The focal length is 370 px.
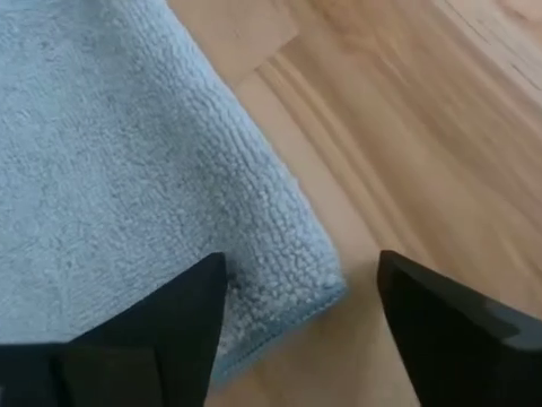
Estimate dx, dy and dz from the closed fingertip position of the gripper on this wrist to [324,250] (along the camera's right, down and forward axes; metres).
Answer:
(0.006, -0.004, 0.003)

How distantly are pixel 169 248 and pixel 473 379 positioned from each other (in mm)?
96

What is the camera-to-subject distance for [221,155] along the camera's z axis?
123 mm

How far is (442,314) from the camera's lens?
0.073 meters

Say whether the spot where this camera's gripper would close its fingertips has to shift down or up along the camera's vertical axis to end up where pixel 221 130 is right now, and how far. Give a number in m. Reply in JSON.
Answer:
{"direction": "up", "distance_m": 0.043}

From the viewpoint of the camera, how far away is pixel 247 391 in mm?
117

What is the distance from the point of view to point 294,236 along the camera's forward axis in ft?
0.369

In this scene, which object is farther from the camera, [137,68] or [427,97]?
[137,68]

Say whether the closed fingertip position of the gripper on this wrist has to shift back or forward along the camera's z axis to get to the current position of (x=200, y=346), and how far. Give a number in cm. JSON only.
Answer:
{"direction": "back", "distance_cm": 3.0}

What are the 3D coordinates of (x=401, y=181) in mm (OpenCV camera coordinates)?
(41, -7, 116)

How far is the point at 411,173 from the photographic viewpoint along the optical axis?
0.116 meters

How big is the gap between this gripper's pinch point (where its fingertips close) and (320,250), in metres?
0.007

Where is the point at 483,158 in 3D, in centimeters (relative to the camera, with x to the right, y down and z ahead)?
(6.5, -1.4, 11.1)

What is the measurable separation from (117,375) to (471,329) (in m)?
0.058

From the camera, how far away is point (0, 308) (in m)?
0.144

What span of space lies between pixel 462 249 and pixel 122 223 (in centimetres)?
11.4

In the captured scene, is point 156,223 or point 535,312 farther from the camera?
point 156,223

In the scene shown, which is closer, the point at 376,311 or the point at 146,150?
the point at 376,311

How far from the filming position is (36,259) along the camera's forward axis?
139 millimetres

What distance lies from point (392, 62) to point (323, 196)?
51 millimetres

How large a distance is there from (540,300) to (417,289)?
1.84 inches

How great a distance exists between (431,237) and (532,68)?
61 mm

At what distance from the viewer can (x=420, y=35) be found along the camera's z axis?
0.401 feet

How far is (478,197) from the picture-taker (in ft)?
0.359

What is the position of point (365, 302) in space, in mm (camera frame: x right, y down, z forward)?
(29, 31, 113)
